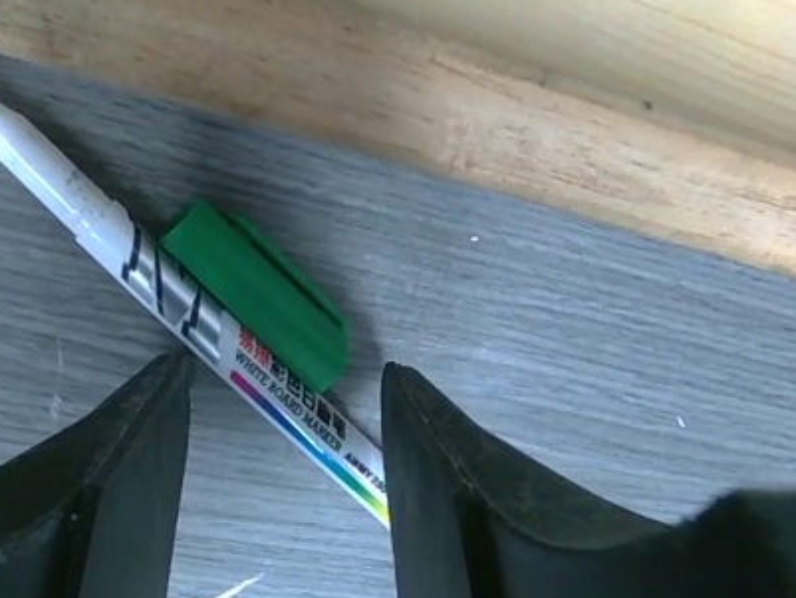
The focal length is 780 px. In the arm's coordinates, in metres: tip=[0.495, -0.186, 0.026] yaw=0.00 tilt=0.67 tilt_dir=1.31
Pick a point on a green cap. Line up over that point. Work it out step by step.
Green cap: at (253, 293)
Spot straight below the gripper: (280, 375)
Error right in the picture: about -0.006 m
Error up in the picture: about 0.017 m
Picture right, in the arm's axes = (cos(yaw), sin(yaw)) = (cos(0.00), sin(0.00)) = (1.000, 0.000)
Picture up, in the arm's axes = (-sin(yaw), cos(yaw)) = (0.000, 1.000)
Move = error right * picture right + error up * picture up = -0.006 * (1.000, 0.000) + 0.017 * (0.000, 1.000) = (-0.006, 0.017) m
New position = tip + move = (0.495, -0.186) + (-0.006, 0.017) = (0.489, -0.169) m
Distance to move = sqrt((-0.006)^2 + 0.017^2) = 0.018 m
Lined up to begin with (within 0.02 m)? 0.018 < 0.02, so yes
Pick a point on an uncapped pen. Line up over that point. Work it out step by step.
Uncapped pen: at (54, 177)
Spot straight below the gripper: (280, 375)
Error right in the picture: about -0.039 m
Error up in the picture: about 0.038 m
Picture right, in the arm's axes = (cos(yaw), sin(yaw)) = (cos(0.00), sin(0.00)) = (1.000, 0.000)
Picture up, in the arm's axes = (-sin(yaw), cos(yaw)) = (0.000, 1.000)
Move = error right * picture right + error up * picture up = -0.039 * (1.000, 0.000) + 0.038 * (0.000, 1.000) = (-0.039, 0.038) m
New position = tip + move = (0.495, -0.186) + (-0.039, 0.038) = (0.456, -0.148) m
Distance to move = sqrt((-0.039)^2 + 0.038^2) = 0.054 m
Lined up to begin with (within 0.02 m)? 0.054 >= 0.02, so no
